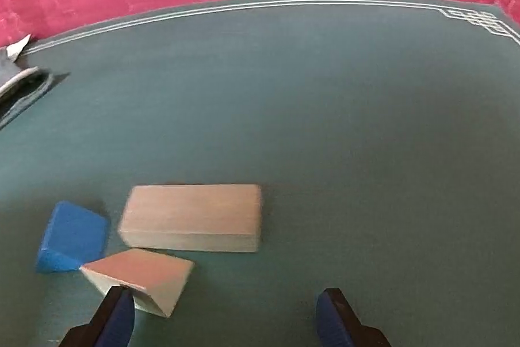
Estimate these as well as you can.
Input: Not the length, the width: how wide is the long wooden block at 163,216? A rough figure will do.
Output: Around 0.03 metres, I'd say.
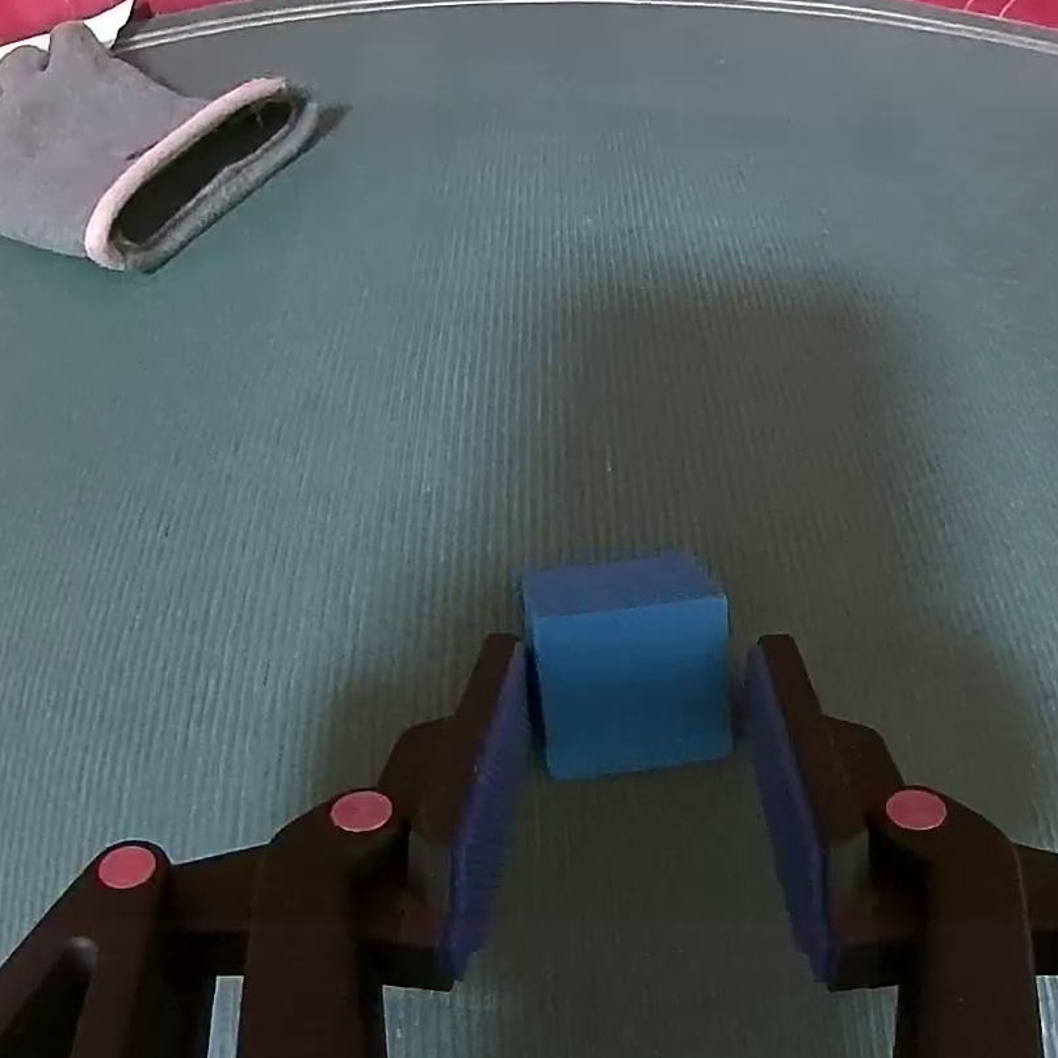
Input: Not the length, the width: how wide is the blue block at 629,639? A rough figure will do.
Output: Around 0.03 metres, I'd say.
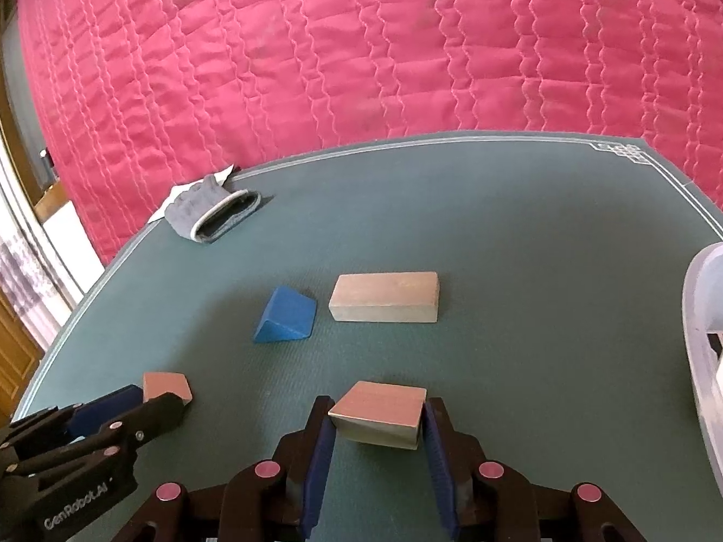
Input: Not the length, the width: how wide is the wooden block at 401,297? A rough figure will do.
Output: Around 0.03 metres, I'd say.
